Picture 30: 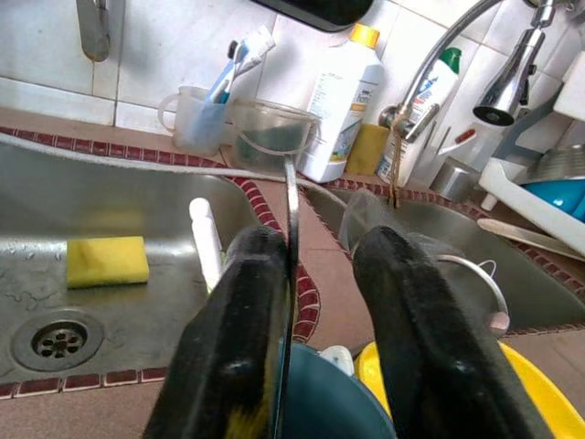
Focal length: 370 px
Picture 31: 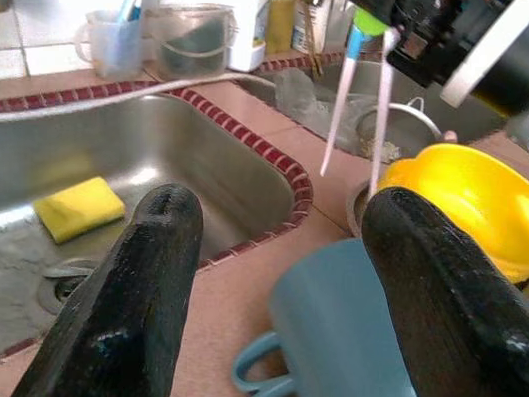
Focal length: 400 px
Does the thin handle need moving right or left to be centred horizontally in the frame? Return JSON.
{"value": "right"}
